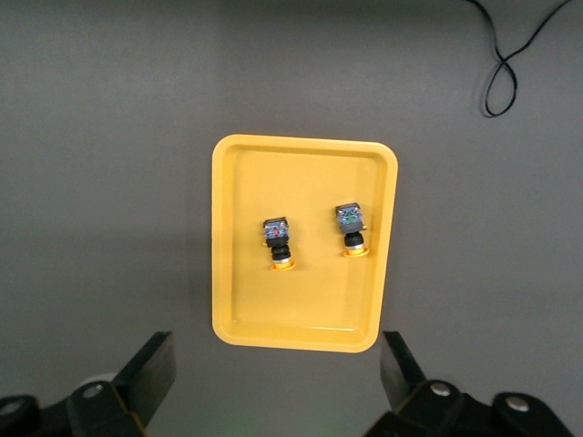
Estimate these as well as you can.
yellow tray position in the image	301,340
true distance pixel 24,177 to pixel 427,95	62.8cm
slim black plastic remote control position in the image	not visible
